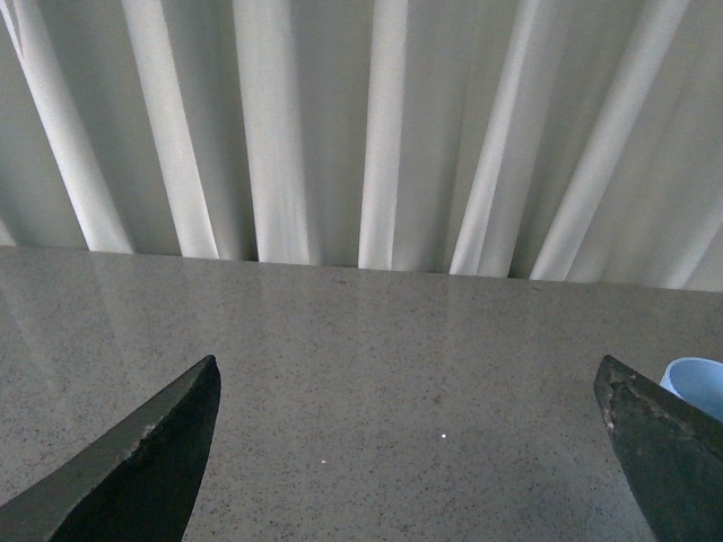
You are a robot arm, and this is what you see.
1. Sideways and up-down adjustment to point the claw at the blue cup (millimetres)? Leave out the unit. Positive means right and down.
(+269, +189)
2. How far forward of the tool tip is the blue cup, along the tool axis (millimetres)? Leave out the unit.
201
